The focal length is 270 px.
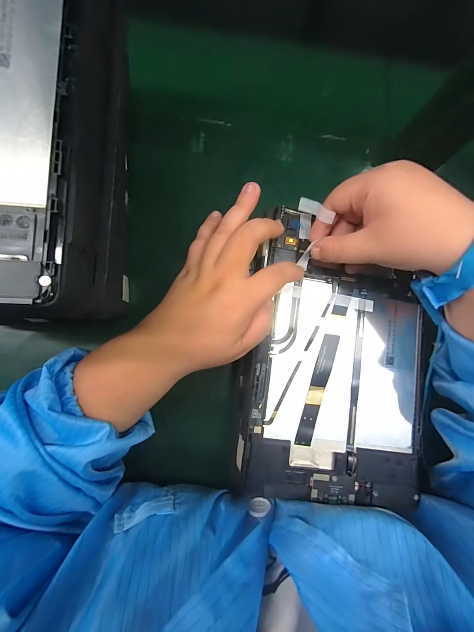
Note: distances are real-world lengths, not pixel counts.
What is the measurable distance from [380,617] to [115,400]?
0.189 meters

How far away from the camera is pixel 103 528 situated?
18.6 cm

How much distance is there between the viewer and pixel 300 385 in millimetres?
228

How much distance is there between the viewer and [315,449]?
22.3 centimetres

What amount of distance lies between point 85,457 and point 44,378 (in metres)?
0.058

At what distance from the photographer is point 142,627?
0.137 meters

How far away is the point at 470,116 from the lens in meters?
0.221

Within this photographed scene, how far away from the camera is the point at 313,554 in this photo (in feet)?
0.518

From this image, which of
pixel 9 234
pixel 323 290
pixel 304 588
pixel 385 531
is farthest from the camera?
pixel 323 290

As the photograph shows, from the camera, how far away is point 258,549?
17.4 centimetres

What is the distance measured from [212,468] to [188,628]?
12.8cm

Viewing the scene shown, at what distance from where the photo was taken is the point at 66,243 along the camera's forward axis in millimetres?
128

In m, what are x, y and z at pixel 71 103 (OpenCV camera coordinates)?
(-0.080, -0.103, 0.133)

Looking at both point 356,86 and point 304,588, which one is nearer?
point 304,588

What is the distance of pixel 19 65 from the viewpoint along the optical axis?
13.2cm

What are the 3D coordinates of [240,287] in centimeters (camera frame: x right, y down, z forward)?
(0.3, -2.0, 19.4)

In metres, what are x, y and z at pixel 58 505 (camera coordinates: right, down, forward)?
(-0.119, 0.127, 0.184)

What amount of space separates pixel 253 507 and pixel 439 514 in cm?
14.0

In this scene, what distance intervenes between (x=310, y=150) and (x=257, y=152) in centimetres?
6.2

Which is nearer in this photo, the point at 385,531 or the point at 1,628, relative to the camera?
the point at 1,628

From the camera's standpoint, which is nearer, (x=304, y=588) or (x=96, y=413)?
(x=304, y=588)

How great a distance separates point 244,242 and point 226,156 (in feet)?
0.513

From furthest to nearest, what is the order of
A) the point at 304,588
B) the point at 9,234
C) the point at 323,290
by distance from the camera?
the point at 323,290 > the point at 304,588 > the point at 9,234
